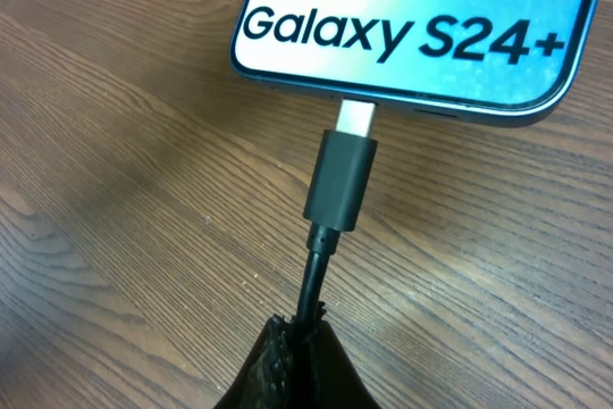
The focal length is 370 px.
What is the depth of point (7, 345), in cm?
32.5
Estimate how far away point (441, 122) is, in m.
0.27
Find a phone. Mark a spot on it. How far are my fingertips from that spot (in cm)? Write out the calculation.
Where the fingertips would meet: at (306, 338), depth: about 9.5 cm
Phone: at (468, 60), depth: about 7.1 cm
Ahead = object depth - fingertip depth = 7.1 - 9.5 = -2.4 cm
Right of the fingertips: about 3.1 cm
Down from the fingertips: about -6.2 cm
Distance = sqrt(ahead^2 + right^2 + down^2) = sqrt((-2.4)^2 + 3.1^2 + (-6.2)^2) = 7.3 cm
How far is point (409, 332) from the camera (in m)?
0.23
